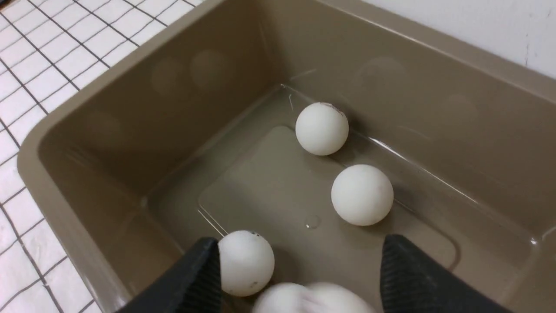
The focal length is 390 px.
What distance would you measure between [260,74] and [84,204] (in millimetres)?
175

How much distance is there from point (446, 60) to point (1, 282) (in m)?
0.346

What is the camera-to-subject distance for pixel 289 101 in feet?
1.099

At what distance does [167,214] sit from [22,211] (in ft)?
0.458

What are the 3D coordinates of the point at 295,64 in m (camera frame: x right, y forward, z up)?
(0.007, 0.332, 0.084)

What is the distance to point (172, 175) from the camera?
0.315 meters

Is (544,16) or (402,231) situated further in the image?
(402,231)

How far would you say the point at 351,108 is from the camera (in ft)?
0.995

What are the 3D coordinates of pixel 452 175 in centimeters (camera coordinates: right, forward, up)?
(10.9, 26.0, -0.8)

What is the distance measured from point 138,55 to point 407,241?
23.0cm

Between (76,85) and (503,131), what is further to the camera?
(76,85)

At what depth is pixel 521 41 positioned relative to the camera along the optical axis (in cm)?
20.2

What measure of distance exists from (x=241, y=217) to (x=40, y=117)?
0.267 metres

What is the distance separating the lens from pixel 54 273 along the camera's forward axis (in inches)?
11.47

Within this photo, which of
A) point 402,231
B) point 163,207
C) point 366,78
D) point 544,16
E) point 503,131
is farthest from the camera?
point 163,207

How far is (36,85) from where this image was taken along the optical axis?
439 mm

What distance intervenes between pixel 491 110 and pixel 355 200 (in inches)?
3.52

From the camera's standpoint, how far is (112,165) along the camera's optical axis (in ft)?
0.926

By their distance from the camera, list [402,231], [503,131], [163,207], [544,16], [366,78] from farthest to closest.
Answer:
1. [163,207]
2. [366,78]
3. [402,231]
4. [503,131]
5. [544,16]

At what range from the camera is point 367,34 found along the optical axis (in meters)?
0.247

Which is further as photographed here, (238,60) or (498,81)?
(238,60)

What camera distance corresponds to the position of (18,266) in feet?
0.990

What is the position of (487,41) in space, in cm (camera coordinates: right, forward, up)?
(11.0, 21.7, 6.7)
